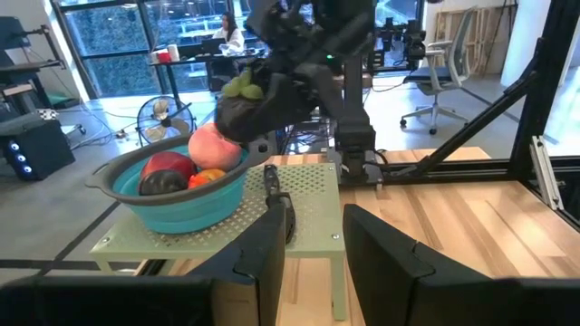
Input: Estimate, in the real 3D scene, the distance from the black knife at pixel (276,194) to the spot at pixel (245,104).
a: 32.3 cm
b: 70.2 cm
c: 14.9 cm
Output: c: 14.9 cm
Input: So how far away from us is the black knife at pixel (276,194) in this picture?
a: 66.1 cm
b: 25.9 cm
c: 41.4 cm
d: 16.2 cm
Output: c: 41.4 cm
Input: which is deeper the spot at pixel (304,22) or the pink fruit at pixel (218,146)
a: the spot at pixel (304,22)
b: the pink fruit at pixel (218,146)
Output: b: the pink fruit at pixel (218,146)
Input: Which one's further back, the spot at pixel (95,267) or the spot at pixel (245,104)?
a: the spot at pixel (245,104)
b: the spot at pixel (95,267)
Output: b: the spot at pixel (95,267)
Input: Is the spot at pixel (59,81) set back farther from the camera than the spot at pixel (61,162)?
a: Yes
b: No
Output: a: Yes
